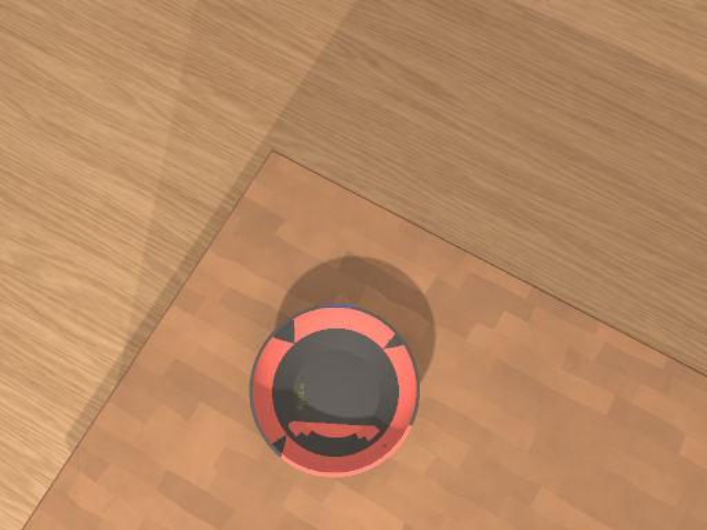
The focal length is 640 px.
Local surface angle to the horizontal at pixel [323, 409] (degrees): 0°
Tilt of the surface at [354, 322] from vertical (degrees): 27°
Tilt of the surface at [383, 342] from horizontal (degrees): 60°
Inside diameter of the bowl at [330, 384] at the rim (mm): 102 mm
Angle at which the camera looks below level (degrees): 73°
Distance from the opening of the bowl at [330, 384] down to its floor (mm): 38 mm
